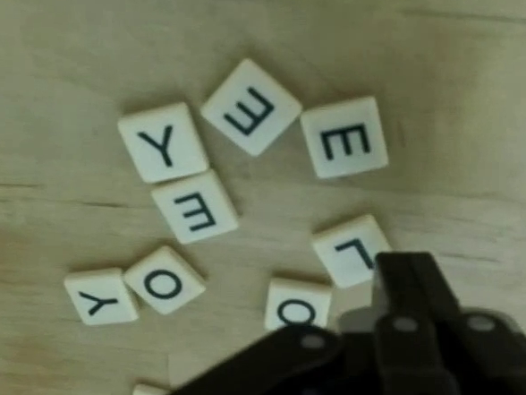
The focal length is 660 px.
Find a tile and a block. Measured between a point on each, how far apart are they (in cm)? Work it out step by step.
Tile: at (159, 135), depth ≈ 16.7 cm
Block: at (251, 108), depth ≈ 16.1 cm
Offset across the image ≈ 2.4 cm
Depth offset = 16.7 - 16.1 = 0.6 cm
Total distance = √(offset across the image² + depth offset²) = √(2.4² + 0.6²) = 2.5 cm
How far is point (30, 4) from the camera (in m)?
0.155
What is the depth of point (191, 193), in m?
0.176
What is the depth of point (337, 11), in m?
0.150
